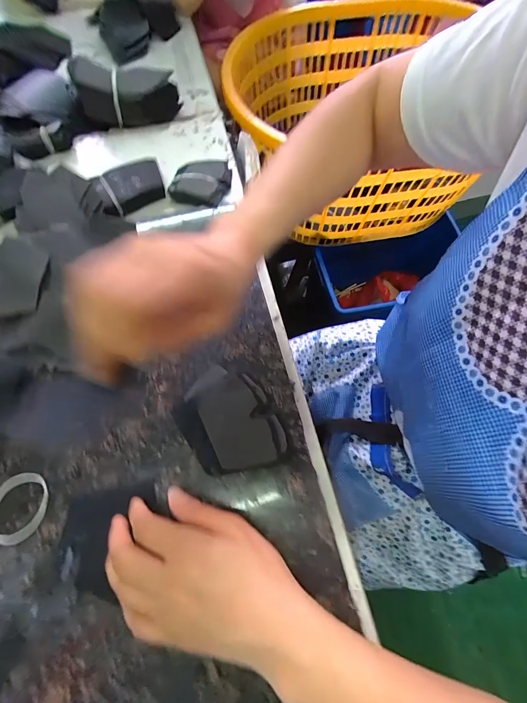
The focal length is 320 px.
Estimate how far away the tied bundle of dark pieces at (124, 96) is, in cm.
49.5
